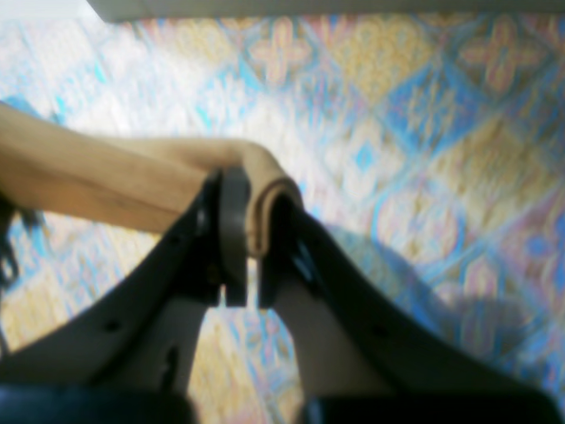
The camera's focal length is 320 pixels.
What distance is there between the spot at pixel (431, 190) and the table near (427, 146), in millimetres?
51 mm
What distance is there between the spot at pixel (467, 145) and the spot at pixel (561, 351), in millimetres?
213 mm
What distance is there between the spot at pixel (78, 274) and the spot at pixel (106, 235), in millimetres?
59 mm
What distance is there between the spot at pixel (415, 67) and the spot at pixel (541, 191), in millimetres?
192 mm
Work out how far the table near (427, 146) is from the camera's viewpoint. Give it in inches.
15.0 in
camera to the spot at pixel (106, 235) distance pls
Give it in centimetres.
39.0 cm
